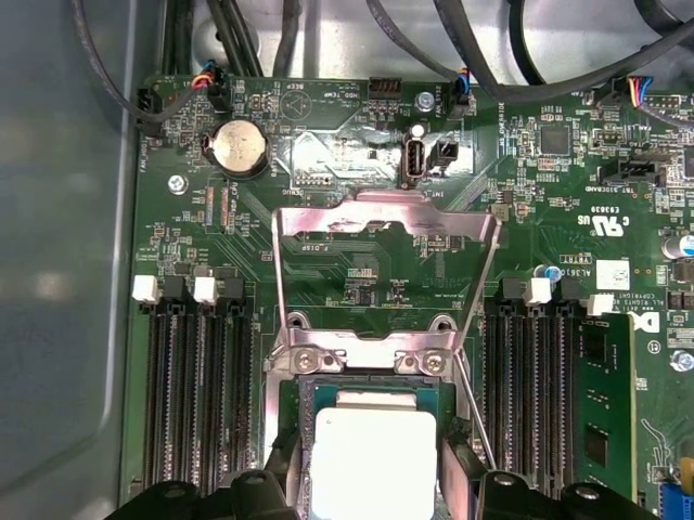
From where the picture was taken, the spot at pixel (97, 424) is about 146 millimeters away.
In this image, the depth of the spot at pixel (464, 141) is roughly 170 millimeters.
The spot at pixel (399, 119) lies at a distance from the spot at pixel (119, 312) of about 129 millimeters.
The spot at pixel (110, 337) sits 153 millimeters from the camera.
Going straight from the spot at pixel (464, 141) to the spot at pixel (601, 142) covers 55 millimeters.
